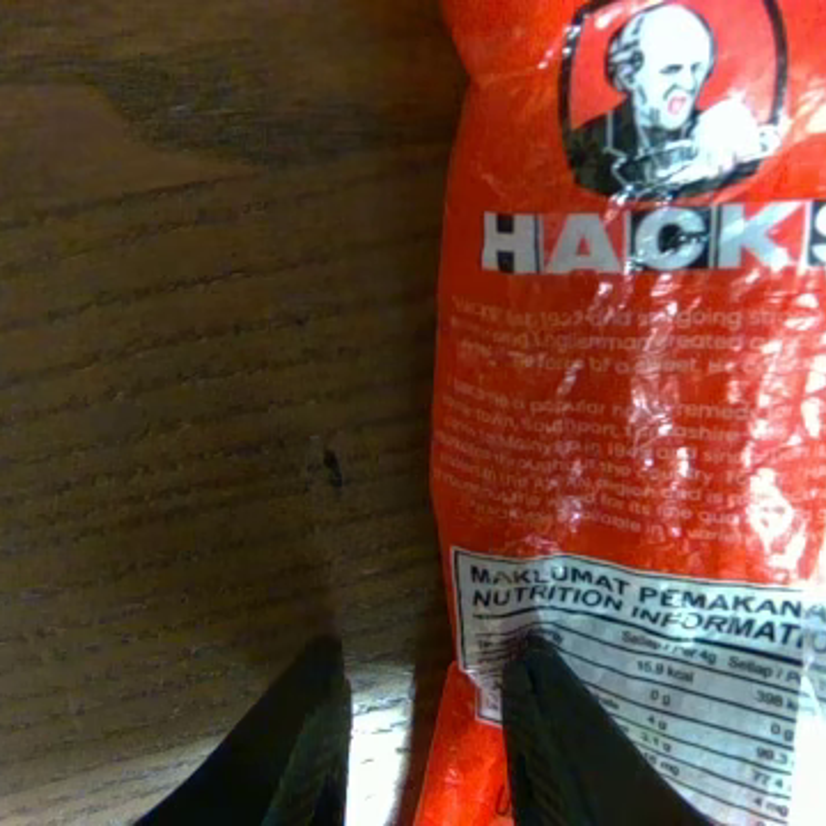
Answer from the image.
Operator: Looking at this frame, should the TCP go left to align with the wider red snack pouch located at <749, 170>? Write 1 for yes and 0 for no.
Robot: 0
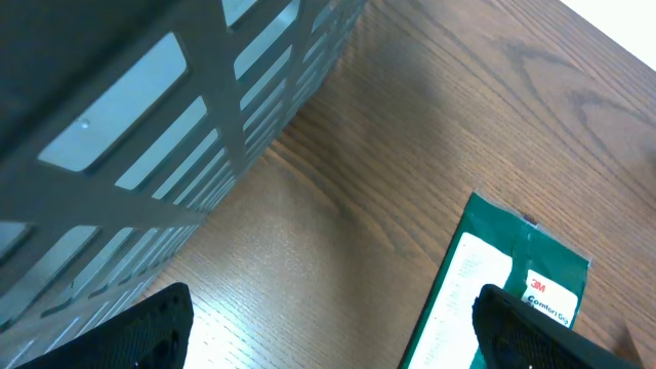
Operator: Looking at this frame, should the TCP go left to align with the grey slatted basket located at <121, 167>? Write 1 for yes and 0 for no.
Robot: 1
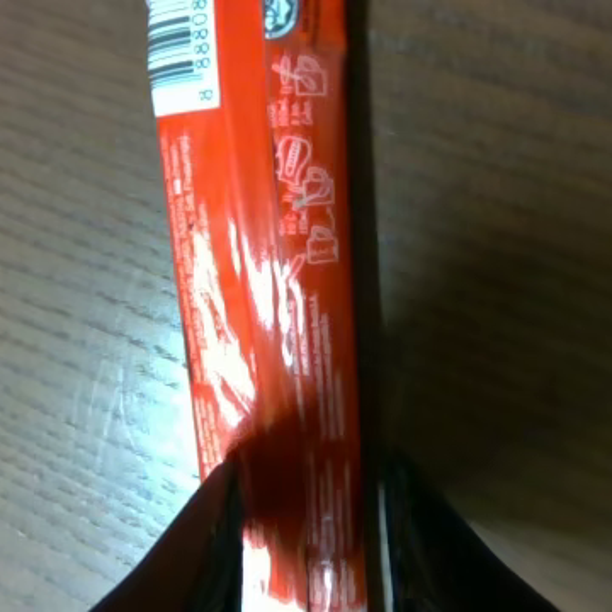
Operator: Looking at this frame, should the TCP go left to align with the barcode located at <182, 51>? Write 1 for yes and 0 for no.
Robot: 1
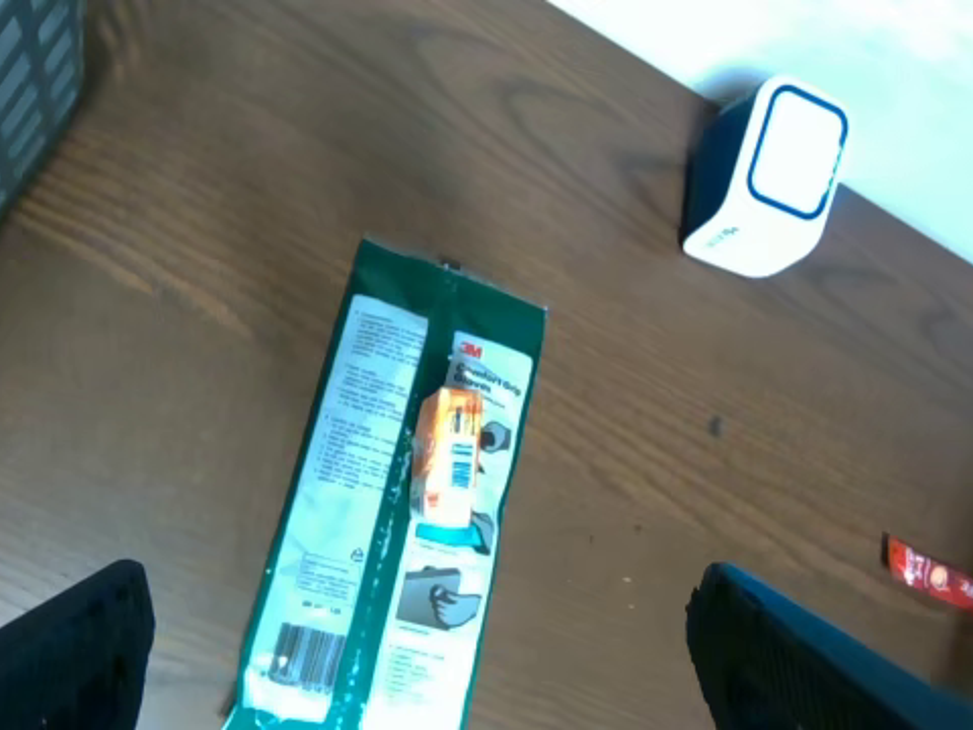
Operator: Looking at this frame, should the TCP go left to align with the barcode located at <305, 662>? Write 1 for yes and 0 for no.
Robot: 1
